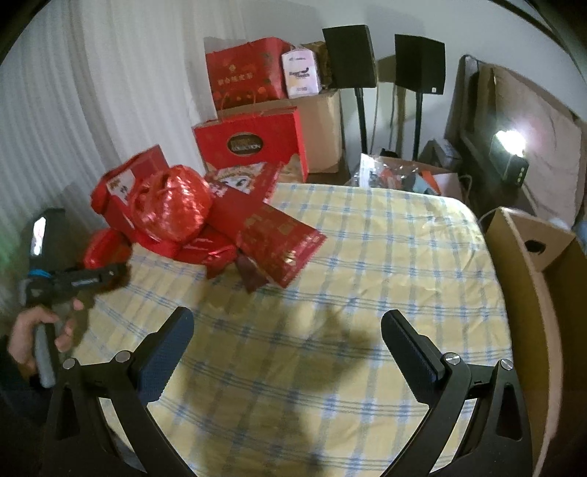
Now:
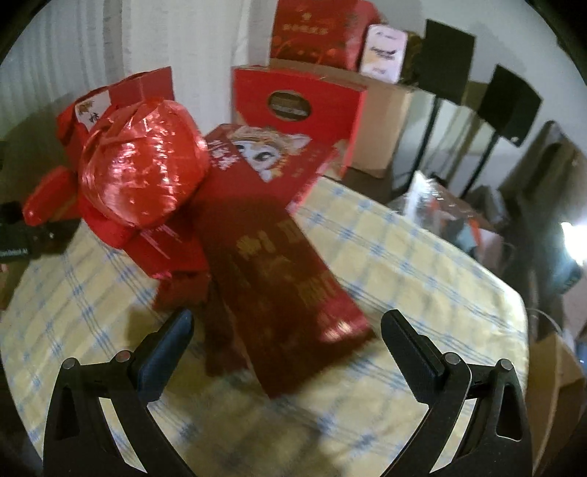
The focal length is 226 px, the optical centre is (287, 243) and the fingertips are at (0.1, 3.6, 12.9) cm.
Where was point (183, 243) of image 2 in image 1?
[213, 241]
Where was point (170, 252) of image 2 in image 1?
[207, 247]
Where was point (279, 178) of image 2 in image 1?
[254, 190]
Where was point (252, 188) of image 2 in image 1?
[241, 199]
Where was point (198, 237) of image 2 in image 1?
[220, 233]
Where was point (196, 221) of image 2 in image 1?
[216, 226]
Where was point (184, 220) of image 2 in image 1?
[209, 229]
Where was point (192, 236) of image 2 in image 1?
[217, 234]
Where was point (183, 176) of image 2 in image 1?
[202, 204]
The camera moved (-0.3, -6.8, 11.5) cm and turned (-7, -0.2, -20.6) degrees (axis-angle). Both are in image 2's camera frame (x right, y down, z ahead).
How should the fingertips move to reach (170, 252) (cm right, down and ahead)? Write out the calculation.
Same point in image 1: (207, 247)
Lens distortion: noticeable, but triangulation still works here
Without the rotation = (207, 247) rotated by (7, 0.2, 20.6) degrees = (216, 191)
Parallax in y = 191 - 252 = -61 px
Pixels from centre = 191 - 243 = -52 px
Depth = (focal length × move down - pixels from centre × move ahead) / parallax = (226 × (-6.8) - (-52) × 11.5) / (-61) = (-1536.8 - (-598)) / (-61) = -938.8 / (-61) = 15.4 cm
Right of the camera ≈ -8.9 cm
Down from the camera ≈ 0.7 cm
From the fingertips = (right, down, depth) - fingertips = (-8.9, 0.7, 15.4) - (0.1, 3.6, 12.9) = (-9.0, -2.9, 2.5) cm
Between the fingers? no
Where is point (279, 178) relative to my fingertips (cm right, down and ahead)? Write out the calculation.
Same point in image 1: (254, 190)
Lens distortion: too large to triangulate
Depth ≈ 17.4 cm
Right of the camera = (x - centre x) × depth / focal length = (279 - 287) × 17.4 / 226 = -0.6 cm
Down from the camera = (y - centre y) × depth / focal length = (178 - 243) × 17.4 / 226 = -5.0 cm
From the fingertips = (right, down, depth) - fingertips = (-0.6, -5.0, 17.4) - (0.1, 3.6, 12.9) = (-0.7, -8.6, 4.5) cm
Between the fingers? no
